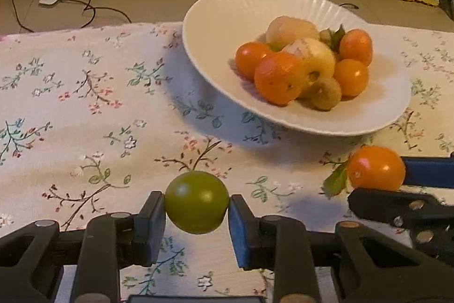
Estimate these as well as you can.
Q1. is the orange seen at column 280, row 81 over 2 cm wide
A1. yes

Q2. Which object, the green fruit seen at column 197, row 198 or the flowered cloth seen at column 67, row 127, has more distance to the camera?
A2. the flowered cloth

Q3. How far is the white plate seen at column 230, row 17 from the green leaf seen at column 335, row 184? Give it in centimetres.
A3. 18.6 cm

